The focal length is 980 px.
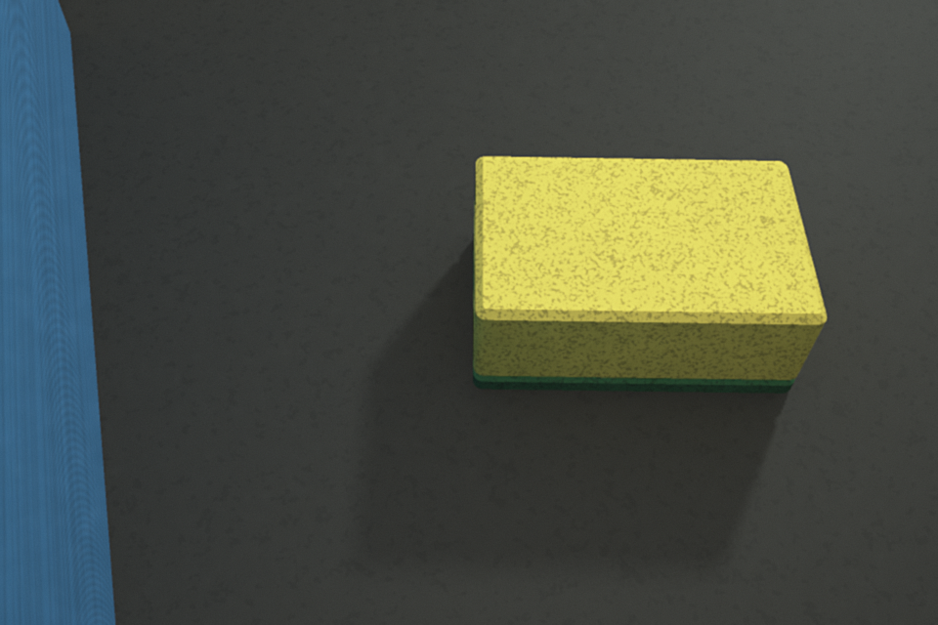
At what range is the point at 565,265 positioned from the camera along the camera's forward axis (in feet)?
0.84

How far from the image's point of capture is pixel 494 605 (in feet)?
0.78

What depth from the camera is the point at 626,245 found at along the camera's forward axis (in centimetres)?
26.0

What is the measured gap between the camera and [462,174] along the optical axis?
32.5 cm

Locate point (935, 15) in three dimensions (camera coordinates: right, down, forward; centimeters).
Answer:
(18.0, -11.5, 38.0)

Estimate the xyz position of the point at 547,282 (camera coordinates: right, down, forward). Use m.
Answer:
(0.020, -0.008, 0.252)

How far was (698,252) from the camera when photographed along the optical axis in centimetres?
25.9

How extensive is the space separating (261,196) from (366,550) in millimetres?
127

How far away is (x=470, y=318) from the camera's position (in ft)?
0.95

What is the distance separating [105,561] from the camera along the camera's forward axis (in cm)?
23.8

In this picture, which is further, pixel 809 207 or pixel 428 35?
pixel 428 35

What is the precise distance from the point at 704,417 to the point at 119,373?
0.536 feet

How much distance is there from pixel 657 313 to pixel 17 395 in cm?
14.7

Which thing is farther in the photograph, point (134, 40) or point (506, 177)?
point (134, 40)

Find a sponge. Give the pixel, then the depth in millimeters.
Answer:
(640,275), 254 millimeters

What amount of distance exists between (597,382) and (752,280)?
50 millimetres

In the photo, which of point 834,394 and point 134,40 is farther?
point 134,40

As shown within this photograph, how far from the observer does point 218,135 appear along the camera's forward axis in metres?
0.33
